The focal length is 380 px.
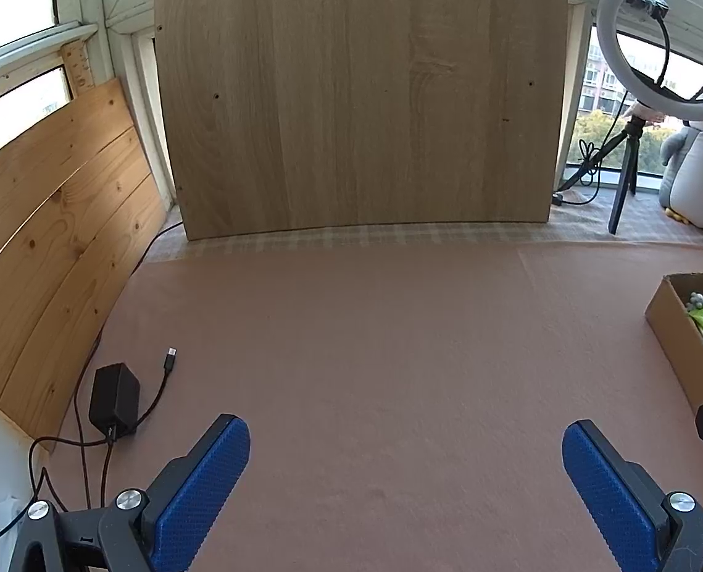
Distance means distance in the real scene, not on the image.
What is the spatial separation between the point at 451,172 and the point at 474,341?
0.796 ft

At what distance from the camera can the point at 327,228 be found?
0.538 m

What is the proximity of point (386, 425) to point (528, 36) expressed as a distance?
1.607 ft

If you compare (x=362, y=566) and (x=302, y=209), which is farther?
(x=302, y=209)

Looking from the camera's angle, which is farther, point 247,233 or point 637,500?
point 247,233

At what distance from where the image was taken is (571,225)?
0.507 meters

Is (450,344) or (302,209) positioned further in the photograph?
(302,209)

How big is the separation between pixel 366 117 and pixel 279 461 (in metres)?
0.404

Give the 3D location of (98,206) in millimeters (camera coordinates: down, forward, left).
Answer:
(-113, 439, 359)

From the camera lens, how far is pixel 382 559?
0.744ft

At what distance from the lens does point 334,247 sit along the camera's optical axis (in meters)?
0.504

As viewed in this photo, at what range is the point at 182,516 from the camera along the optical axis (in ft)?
0.228

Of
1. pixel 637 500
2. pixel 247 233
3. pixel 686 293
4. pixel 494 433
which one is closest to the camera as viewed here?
pixel 637 500

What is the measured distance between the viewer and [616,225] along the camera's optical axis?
1.588 ft

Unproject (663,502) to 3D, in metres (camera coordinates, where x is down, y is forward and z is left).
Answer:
(0.048, 0.052, -0.067)

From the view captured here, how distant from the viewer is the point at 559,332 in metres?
0.362

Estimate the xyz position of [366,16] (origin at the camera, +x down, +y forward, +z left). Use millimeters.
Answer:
(-332, 383, -6)

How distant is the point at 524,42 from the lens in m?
0.380

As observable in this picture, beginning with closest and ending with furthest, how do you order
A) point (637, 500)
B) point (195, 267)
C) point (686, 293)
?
point (637, 500)
point (686, 293)
point (195, 267)

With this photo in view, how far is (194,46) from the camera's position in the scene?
0.402 metres

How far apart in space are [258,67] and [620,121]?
557 mm

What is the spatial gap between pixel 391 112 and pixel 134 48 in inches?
17.04

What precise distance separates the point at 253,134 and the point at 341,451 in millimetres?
401
